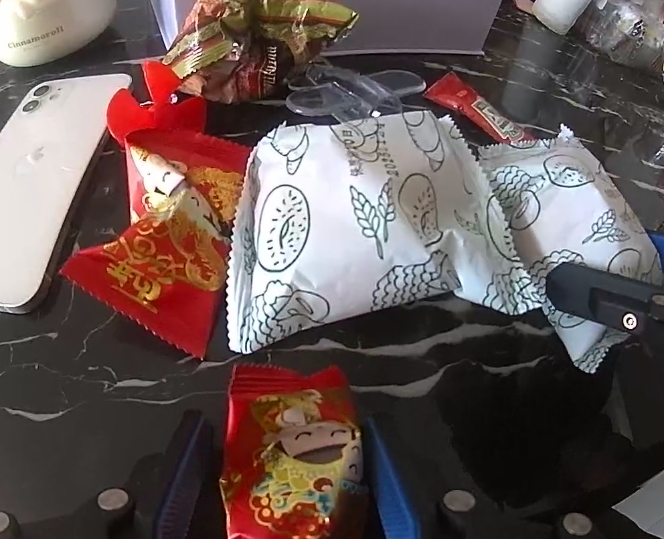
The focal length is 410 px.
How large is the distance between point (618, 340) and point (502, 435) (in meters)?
0.064

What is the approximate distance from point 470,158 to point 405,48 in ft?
0.489

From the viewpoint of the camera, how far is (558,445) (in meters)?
0.137

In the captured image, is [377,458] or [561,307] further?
[561,307]

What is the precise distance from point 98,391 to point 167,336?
33 mm

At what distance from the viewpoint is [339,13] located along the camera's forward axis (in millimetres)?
157

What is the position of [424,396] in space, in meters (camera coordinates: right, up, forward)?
(0.033, -0.044, 0.138)

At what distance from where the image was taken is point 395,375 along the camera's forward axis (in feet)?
0.460

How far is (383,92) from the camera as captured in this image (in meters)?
0.180

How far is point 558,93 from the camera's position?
0.907 feet

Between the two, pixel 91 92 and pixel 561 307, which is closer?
pixel 561 307

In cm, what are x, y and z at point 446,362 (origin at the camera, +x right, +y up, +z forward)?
(4.3, -3.4, 14.6)

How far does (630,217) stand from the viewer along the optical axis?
0.471 ft

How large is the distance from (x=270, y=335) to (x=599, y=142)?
11.12 inches

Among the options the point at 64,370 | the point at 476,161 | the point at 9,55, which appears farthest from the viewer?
the point at 9,55

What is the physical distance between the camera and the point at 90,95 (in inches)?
7.05

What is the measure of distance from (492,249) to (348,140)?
0.202ft

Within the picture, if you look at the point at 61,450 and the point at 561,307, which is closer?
the point at 61,450

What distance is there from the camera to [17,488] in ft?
0.311

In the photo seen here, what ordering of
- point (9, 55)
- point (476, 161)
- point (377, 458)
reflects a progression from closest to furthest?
1. point (377, 458)
2. point (476, 161)
3. point (9, 55)

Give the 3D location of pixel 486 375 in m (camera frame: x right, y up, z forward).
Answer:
(0.060, -0.039, 0.146)

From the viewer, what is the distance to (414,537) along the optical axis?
6.3 cm
